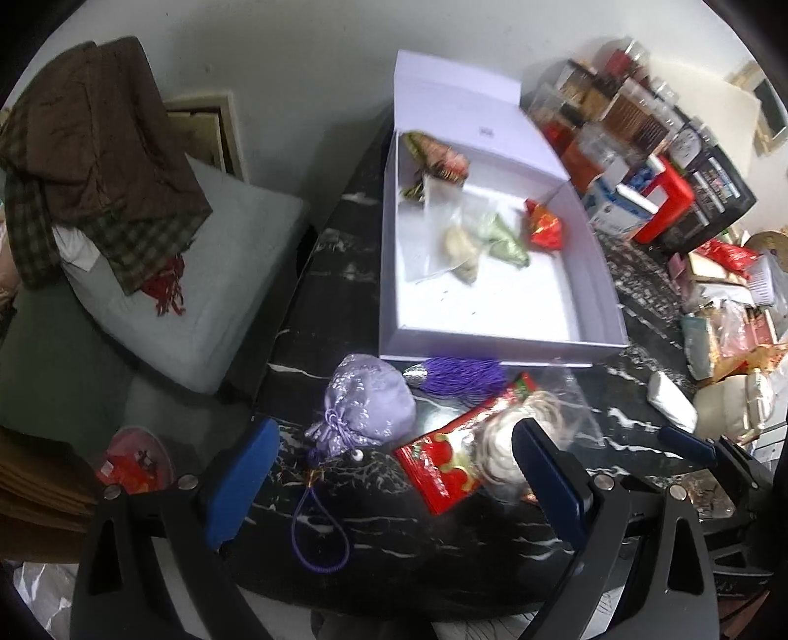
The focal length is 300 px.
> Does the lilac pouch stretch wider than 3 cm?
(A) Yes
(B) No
A
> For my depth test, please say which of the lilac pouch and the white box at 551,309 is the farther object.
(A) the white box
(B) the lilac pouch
A
